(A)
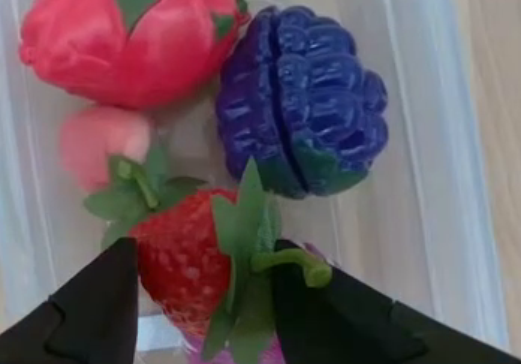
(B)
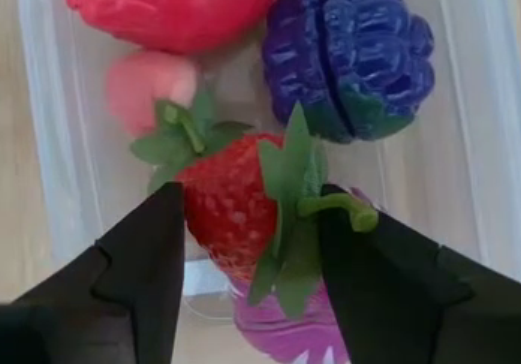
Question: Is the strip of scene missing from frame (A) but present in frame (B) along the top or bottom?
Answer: bottom

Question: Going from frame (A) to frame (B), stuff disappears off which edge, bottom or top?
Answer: top

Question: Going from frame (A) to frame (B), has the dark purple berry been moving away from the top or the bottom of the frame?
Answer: the bottom

